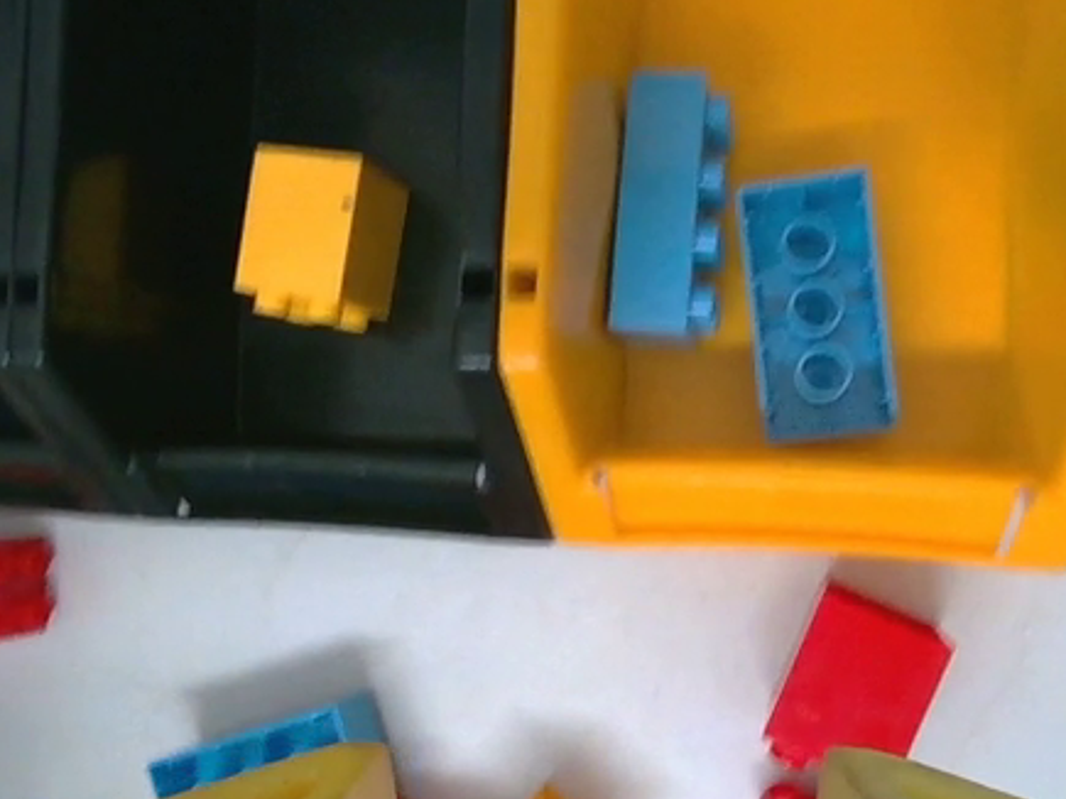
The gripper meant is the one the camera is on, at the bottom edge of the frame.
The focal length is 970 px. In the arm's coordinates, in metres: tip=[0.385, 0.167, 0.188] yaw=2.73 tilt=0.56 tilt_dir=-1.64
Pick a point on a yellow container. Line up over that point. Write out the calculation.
Yellow container: pixel (932, 25)
Where the gripper would land: (736, 609)
Error right in the picture ≈ 0.053 m
Error up in the picture ≈ 0.154 m
Picture right, in the arm's axes = (cos(yaw), sin(yaw)) = (cos(2.73), sin(2.73)) = (-0.916, 0.400)
Picture up, in the arm's axes = (-sin(yaw), cos(yaw)) = (-0.400, -0.916)
Move = error right × picture right + error up × picture up = 0.053 × (-0.916, 0.400) + 0.154 × (-0.400, -0.916) = (-0.110, -0.120) m
Goal = tip + move = (0.385, 0.167) + (-0.110, -0.120) = (0.275, 0.047) m
Length of the move = √((-0.110)² + (-0.120)²) = 0.163 m
Lined up before the move (within 0.02 m)? 0.163 ≥ 0.02, so no
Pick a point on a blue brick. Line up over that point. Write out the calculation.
Blue brick: pixel (807, 229)
Where the gripper would land: (736, 609)
Error right in the picture ≈ 0.020 m
Error up in the picture ≈ 0.096 m
Picture right, in the arm's axes = (cos(yaw), sin(yaw)) = (cos(2.73), sin(2.73)) = (-0.916, 0.400)
Picture up, in the arm's axes = (-sin(yaw), cos(yaw)) = (-0.400, -0.916)
Move = error right × picture right + error up × picture up = 0.020 × (-0.916, 0.400) + 0.096 × (-0.400, -0.916) = (-0.057, -0.080) m
Goal = tip + move = (0.385, 0.167) + (-0.057, -0.080) = (0.328, 0.087) m
Length of the move = √((-0.057)² + (-0.080)²) = 0.098 m
Lined up before the move (within 0.02 m)? 0.098 ≥ 0.02, so no
